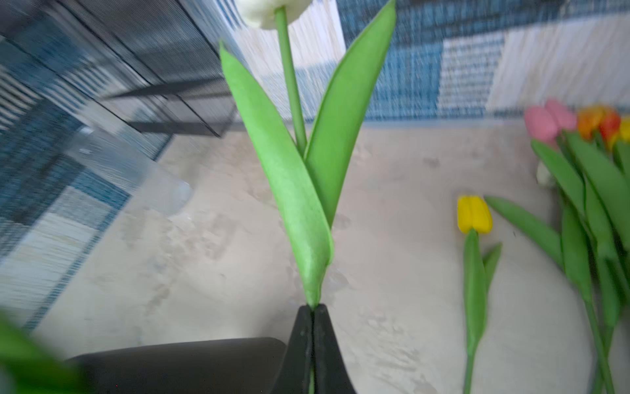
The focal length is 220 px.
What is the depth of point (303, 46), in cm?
38.6
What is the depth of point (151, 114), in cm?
68.0
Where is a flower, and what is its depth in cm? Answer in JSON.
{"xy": [473, 212], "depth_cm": 25.6}
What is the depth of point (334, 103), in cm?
8.9
